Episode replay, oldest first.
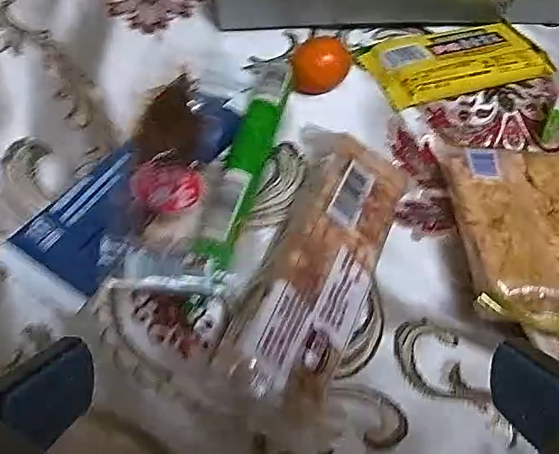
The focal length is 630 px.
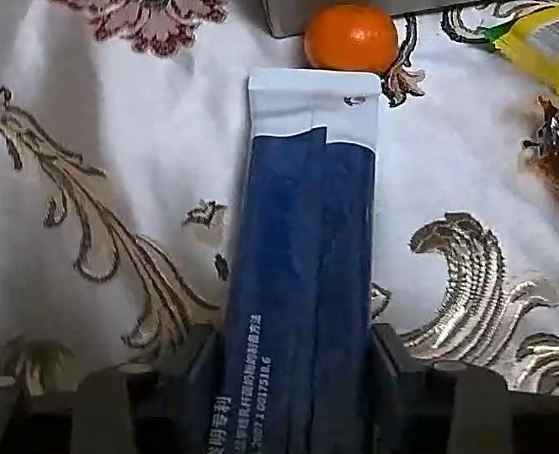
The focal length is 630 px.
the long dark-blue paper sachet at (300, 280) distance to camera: 6 inches
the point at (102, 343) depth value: 6 inches
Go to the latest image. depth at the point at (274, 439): 5 inches
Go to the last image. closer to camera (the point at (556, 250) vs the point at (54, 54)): the point at (556, 250)
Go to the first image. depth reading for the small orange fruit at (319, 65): 13 inches
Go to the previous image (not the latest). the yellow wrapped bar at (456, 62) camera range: 13 inches
